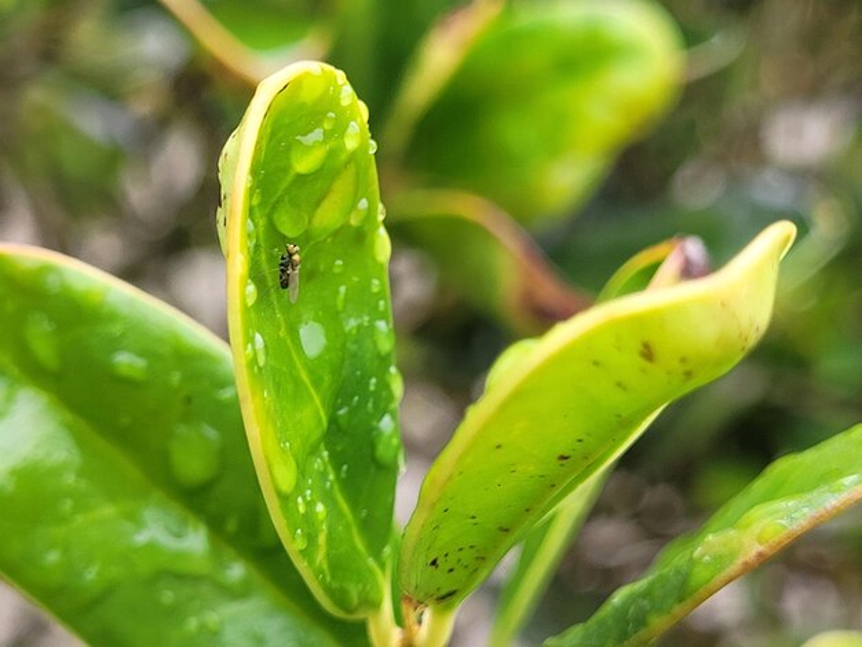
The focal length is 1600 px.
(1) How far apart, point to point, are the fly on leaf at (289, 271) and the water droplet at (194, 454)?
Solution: 1.6 centimetres
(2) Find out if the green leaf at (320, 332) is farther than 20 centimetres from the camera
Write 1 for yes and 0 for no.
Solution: 0
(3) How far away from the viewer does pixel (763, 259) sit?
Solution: 7.5 centimetres
